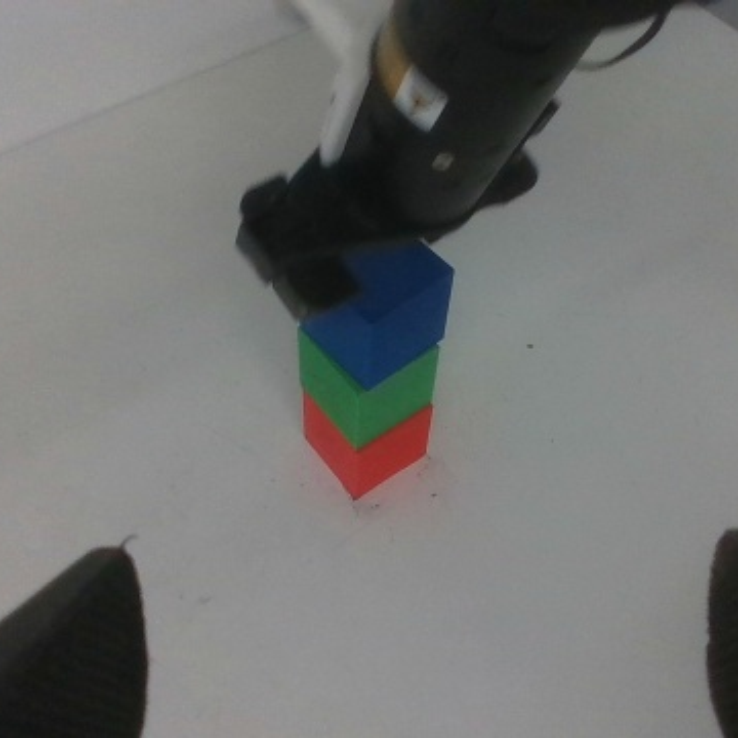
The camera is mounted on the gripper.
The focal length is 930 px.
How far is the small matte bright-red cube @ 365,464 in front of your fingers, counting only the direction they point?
0.338 m from the fingertips.
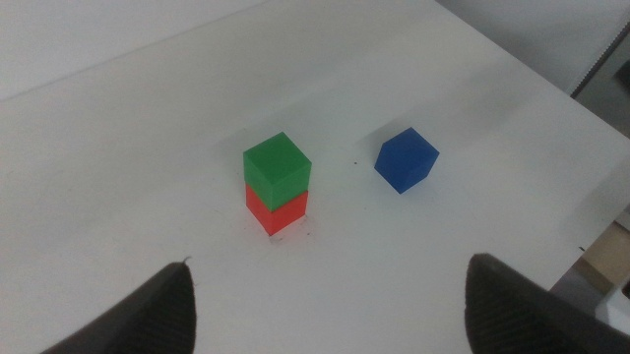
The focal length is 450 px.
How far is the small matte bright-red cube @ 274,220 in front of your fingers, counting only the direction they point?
0.338 m from the fingertips.
